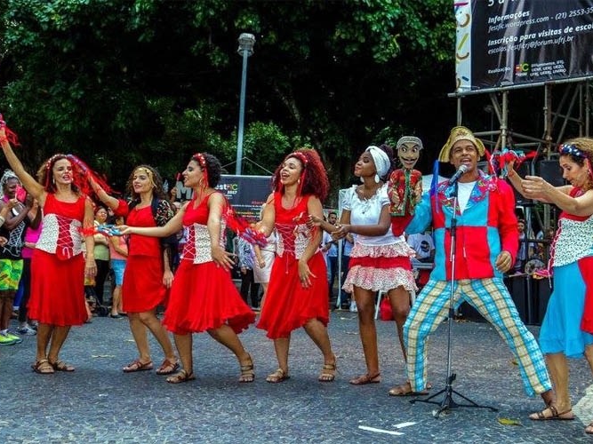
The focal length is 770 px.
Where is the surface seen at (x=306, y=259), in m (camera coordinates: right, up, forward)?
(0.08, -0.31, 6.37)

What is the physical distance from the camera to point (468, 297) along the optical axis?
5421 mm

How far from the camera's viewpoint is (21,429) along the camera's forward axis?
474cm

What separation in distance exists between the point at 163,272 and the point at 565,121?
10.3m

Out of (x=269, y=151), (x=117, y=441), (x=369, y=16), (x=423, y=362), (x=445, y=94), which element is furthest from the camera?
(x=269, y=151)

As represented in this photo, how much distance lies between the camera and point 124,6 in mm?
16859

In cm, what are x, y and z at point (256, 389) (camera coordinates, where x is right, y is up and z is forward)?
(-32, -133, 613)

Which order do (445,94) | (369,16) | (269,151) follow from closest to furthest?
(369,16)
(445,94)
(269,151)

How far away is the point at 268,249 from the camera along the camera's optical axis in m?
10.9

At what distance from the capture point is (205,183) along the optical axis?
668 cm

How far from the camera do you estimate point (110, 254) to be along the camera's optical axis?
1182 cm

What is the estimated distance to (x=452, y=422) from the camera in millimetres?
5039

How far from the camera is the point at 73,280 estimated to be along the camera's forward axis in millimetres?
6856

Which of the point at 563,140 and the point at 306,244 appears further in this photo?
the point at 563,140

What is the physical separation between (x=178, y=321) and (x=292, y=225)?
4.03 ft

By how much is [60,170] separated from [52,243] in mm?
650

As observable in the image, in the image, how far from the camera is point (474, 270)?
5.32 meters

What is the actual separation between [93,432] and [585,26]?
1096 cm

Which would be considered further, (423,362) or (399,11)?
(399,11)

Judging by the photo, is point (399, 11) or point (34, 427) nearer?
point (34, 427)

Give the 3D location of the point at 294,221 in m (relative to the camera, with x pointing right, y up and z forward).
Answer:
(-0.01, 0.00, 6.49)

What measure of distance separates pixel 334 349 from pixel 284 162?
2.90m

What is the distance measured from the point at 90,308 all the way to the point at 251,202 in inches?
164
